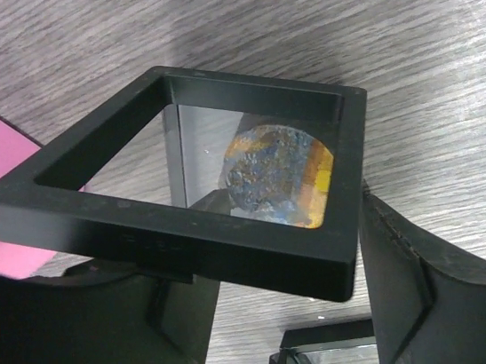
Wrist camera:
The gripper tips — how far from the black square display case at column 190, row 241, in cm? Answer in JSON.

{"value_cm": 8.2}

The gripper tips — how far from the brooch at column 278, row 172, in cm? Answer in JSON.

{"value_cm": 3.6}

